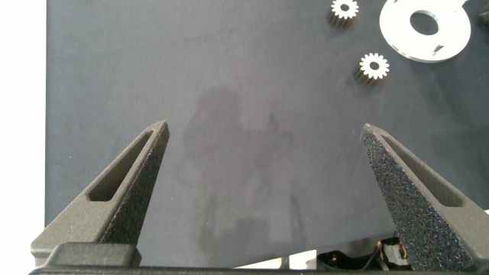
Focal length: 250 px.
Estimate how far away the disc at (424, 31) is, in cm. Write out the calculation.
Actual size ~ 14.0 cm
Endpoints: (380, 31), (471, 31)
Apparent size = 471 - 380 = 91 px
Depth = focal length * actual size / apparent size = 250 * 14.0 / 91 = 38.5 cm
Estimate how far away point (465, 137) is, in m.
0.355
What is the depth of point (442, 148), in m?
0.351
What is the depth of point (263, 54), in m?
0.390
